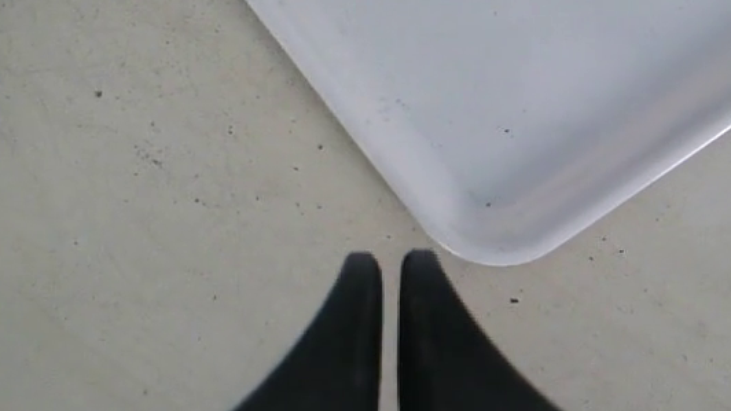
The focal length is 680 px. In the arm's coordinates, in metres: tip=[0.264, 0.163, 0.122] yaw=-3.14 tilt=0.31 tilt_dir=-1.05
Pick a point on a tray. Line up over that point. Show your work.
Tray: pixel (524, 62)
Going straight down, the gripper lands at: (442, 179)
Error right in the picture ≈ 0.027 m
Error up in the picture ≈ 0.043 m
Picture right, in the arm's axes = (cos(yaw), sin(yaw)) = (cos(-3.14), sin(-3.14)) = (-1.000, -0.002)
Picture up, in the arm's axes = (-sin(yaw), cos(yaw)) = (0.002, -1.000)
Move = error right × picture right + error up × picture up = 0.027 × (-1.000, -0.002) + 0.043 × (0.002, -1.000) = (-0.027, -0.043) m
Target = tip + move = (0.264, 0.163) + (-0.027, -0.043) = (0.237, 0.120) m
Distance to move = √((-0.027)² + (-0.043)²) = 0.051 m
Lined up before moving (within 0.02 m)? 0.051 ≥ 0.02, so no
